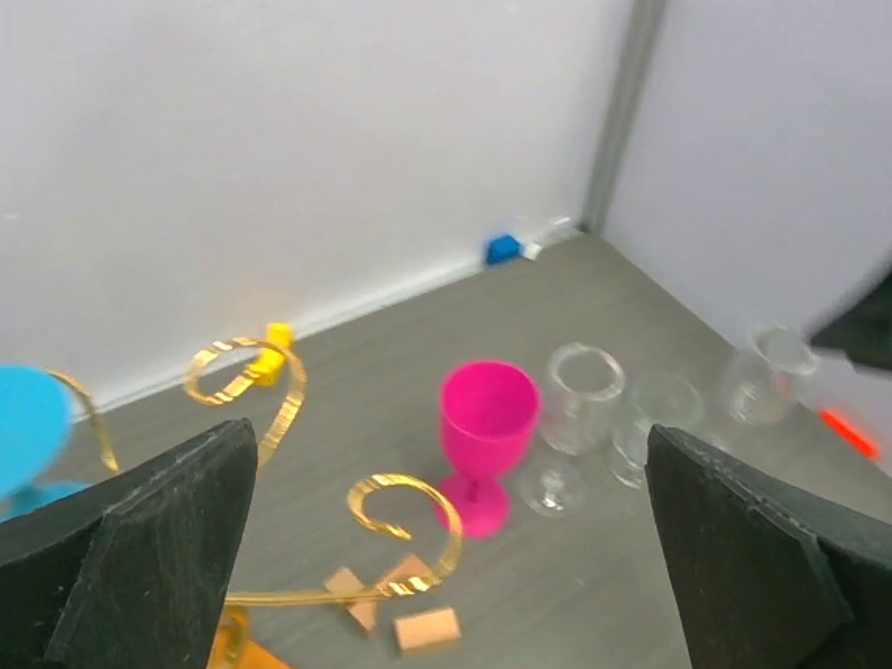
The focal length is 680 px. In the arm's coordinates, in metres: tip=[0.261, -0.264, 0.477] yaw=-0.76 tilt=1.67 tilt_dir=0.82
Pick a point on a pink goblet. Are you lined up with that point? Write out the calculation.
Pink goblet: at (492, 392)
Where the gripper would land, going straight down: below the picture
Error right in the picture ~ 0.058 m
Error up in the picture ~ 0.303 m
Picture right, in the arm's axes = (cos(yaw), sin(yaw)) = (cos(-0.76), sin(-0.76)) = (0.725, -0.689)
Picture up, in the arm's axes = (-sin(yaw), cos(yaw)) = (0.689, 0.725)
Move = error right * picture right + error up * picture up = 0.058 * (0.725, -0.689) + 0.303 * (0.689, 0.725) = (0.251, 0.180) m
New position = tip + move = (0.261, -0.264) + (0.251, 0.180) = (0.512, -0.084) m
Distance to move = sqrt(0.251**2 + 0.180**2) = 0.309 m
Lined up (within 0.02 m)? 0.309 >= 0.02, so no
